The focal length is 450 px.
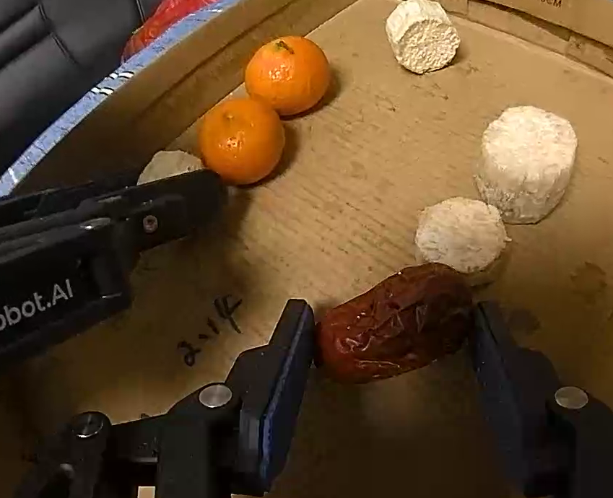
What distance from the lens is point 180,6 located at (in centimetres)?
52.6

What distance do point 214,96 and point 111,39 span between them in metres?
0.78

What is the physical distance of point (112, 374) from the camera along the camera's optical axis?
14.5cm

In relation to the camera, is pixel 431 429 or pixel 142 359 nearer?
pixel 431 429

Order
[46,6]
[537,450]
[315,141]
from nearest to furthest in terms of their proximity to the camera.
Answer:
[537,450] < [315,141] < [46,6]

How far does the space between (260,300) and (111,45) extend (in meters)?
0.88

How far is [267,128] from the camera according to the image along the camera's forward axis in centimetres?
15.5

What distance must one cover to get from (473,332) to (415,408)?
2.9 cm

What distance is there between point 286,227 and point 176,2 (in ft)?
1.69

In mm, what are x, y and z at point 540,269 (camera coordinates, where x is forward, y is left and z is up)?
(130, -75, -8)

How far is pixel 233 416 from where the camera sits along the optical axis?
81mm

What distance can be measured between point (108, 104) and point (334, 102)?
10.0cm

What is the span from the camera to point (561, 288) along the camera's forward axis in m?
0.12

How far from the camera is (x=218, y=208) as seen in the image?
0.15 m

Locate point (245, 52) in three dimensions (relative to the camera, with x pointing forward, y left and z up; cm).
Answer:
(20.5, 3.4, 9.6)

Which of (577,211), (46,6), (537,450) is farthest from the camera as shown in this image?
(46,6)

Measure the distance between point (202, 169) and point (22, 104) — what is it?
885 millimetres

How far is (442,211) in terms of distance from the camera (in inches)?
5.00

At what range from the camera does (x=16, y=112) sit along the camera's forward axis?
0.77 meters

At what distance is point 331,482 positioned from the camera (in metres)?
0.11

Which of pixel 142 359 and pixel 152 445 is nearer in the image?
pixel 152 445

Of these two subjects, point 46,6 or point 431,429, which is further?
point 46,6

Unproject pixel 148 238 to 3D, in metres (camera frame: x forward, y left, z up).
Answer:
(0.122, 0.046, 0.002)
